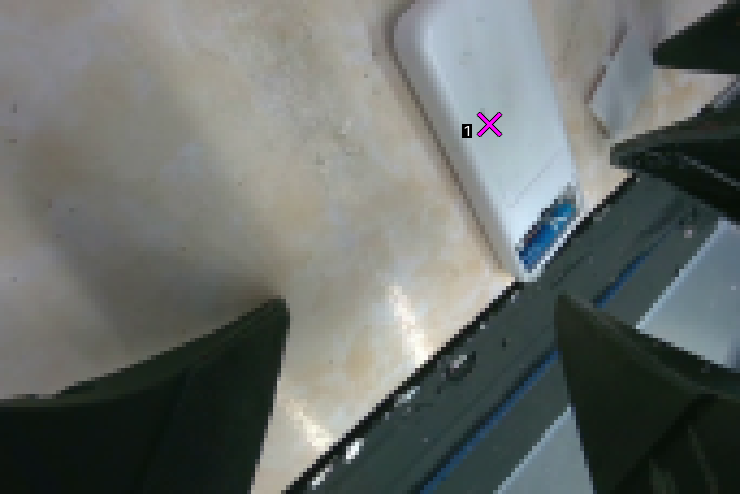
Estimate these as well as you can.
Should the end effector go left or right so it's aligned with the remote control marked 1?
Right

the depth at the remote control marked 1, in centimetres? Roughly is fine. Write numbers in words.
Sixteen centimetres

